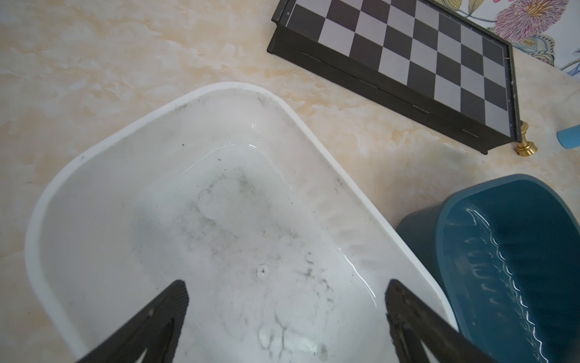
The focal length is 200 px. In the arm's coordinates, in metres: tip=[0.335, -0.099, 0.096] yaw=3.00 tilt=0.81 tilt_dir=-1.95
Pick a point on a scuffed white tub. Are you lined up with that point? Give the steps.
Scuffed white tub: at (212, 197)
Where the gripper would land, going straight down: (264, 272)
Error right in the picture: about -0.049 m
Error up in the picture: about 0.059 m
Picture right, in the arm's axes = (cos(yaw), sin(yaw)) = (cos(3.00), sin(3.00)) = (-0.990, 0.141)
Picture up, in the arm's axes = (-sin(yaw), cos(yaw)) = (-0.141, -0.990)
Move = error right * picture right + error up * picture up = -0.049 * (-0.990, 0.141) + 0.059 * (-0.141, -0.990) = (0.040, -0.065) m
Target = tip + move = (0.335, -0.099) + (0.040, -0.065) = (0.375, -0.164) m
Length of the move = sqrt(0.040^2 + (-0.065)^2) = 0.076 m
Lined up (within 0.02 m)? 0.076 >= 0.02, so no
